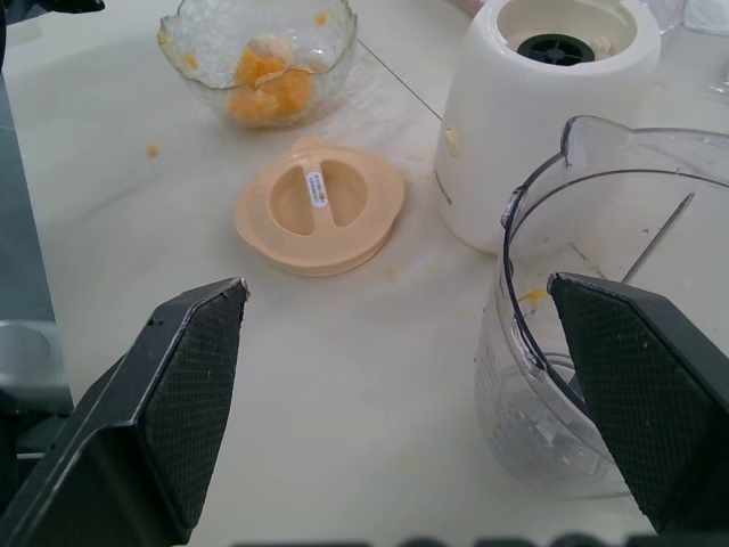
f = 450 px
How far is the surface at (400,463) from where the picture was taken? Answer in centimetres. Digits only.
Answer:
27.5
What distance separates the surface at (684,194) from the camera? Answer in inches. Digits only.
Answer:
6.9
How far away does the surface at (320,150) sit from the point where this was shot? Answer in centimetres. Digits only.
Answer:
37.5
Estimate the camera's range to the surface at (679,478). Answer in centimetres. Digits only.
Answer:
6.3
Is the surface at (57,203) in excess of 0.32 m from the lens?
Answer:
Yes
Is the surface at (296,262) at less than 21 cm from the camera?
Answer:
No
